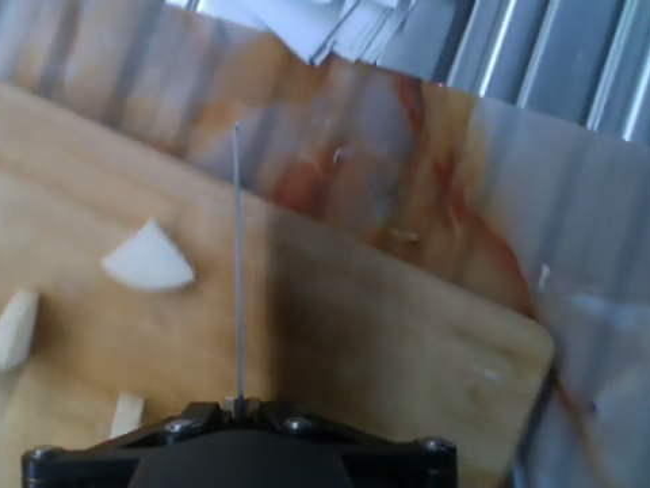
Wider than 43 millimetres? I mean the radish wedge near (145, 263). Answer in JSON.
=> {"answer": false}
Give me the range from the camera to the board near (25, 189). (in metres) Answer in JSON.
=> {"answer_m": 0.309}
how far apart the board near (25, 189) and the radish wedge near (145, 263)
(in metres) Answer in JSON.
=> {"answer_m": 0.073}
